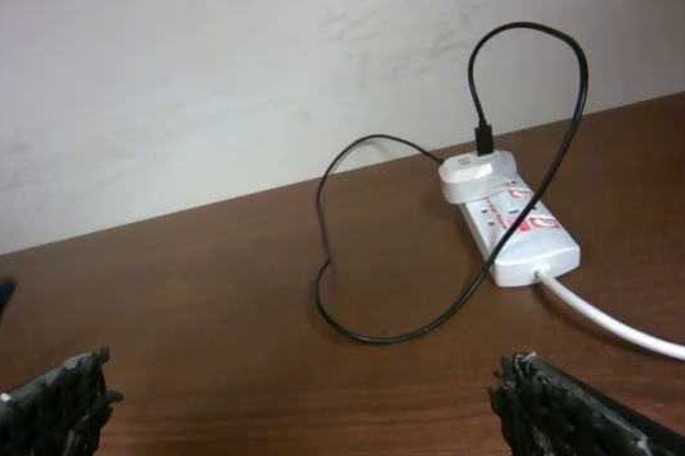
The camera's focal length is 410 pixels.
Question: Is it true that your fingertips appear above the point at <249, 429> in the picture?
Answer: Yes.

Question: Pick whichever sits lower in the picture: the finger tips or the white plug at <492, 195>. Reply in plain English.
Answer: The finger tips are lower in the picture.

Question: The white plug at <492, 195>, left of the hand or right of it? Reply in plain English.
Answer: right

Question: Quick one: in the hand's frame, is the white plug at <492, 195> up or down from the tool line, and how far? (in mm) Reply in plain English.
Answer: Move 63 millimeters down.

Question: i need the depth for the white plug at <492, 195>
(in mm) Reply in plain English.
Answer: Estimated at 389 millimeters.

